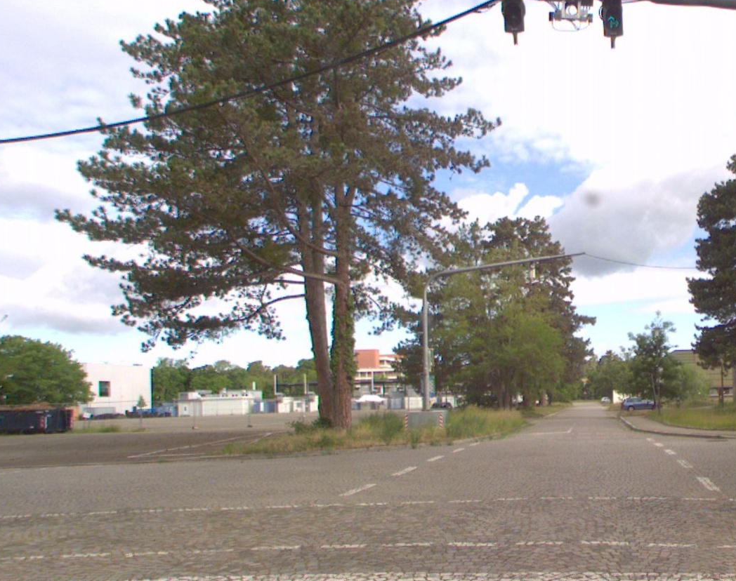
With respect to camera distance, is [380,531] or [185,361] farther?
[185,361]

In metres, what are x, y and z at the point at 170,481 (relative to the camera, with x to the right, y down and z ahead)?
(-3.98, 4.08, 16.06)

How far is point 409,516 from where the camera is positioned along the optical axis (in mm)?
8940

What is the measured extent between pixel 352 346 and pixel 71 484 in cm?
1262

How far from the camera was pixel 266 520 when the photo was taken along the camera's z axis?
31.8ft

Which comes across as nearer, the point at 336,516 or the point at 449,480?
the point at 336,516

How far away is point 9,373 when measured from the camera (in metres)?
41.3

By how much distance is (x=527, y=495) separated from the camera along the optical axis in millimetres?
9848

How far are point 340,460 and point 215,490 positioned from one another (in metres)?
5.73

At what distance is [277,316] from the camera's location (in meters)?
33.2

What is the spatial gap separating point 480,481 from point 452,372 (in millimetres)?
50821

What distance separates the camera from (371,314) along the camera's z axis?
3461cm

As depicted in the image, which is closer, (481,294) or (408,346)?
(481,294)

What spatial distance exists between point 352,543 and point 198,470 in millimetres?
11522

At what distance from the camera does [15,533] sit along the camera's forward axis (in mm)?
10626

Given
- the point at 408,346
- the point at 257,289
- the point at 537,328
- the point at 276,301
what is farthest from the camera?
the point at 408,346

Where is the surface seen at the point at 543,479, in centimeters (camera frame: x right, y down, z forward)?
(305, 328, 1157)

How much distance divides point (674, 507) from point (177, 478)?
11.8m

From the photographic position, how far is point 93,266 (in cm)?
2399

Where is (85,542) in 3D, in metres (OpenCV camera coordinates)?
(-3.23, 3.04, 9.25)

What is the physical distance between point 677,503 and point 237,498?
7388mm

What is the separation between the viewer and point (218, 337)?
30.2m

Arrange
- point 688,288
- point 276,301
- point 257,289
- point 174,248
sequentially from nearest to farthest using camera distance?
1. point 174,248
2. point 276,301
3. point 257,289
4. point 688,288
